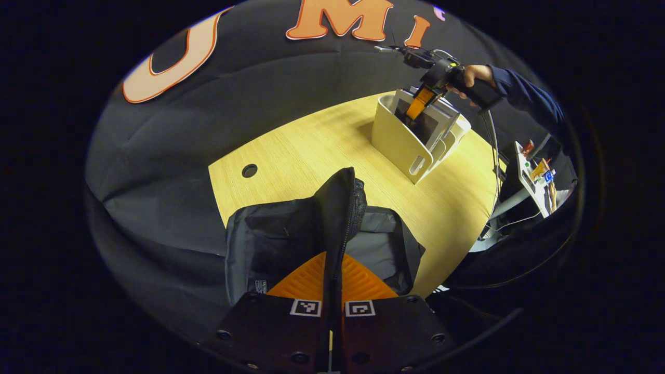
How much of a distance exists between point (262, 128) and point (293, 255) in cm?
52.1

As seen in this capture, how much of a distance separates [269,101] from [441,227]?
28.17 inches

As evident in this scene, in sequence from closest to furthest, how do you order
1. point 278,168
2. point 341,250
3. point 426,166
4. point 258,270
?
point 341,250
point 258,270
point 426,166
point 278,168

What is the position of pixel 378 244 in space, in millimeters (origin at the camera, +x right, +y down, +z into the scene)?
(118, 152, 378)

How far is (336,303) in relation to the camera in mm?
71

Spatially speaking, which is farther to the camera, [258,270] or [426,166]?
[426,166]

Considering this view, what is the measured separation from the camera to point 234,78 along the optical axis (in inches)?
11.75

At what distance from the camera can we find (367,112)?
0.663 meters

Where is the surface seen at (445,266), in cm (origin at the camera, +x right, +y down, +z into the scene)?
(33.7, 25.1, 35.3)

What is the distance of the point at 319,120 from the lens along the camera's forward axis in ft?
2.086

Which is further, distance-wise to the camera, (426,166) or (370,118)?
(370,118)

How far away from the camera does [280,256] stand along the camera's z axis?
1.098 feet

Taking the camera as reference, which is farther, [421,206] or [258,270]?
[421,206]

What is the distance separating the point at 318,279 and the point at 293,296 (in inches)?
0.95

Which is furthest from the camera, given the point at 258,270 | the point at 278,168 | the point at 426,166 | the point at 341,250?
the point at 278,168

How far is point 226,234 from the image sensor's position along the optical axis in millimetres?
327

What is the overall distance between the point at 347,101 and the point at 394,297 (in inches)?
32.12

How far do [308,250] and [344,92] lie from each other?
687 mm

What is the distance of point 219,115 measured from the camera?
1.247 ft

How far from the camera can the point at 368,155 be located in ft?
1.771

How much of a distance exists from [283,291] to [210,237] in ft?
2.805

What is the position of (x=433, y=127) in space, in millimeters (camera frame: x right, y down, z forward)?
(260, -182, 333)

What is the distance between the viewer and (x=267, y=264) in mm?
319
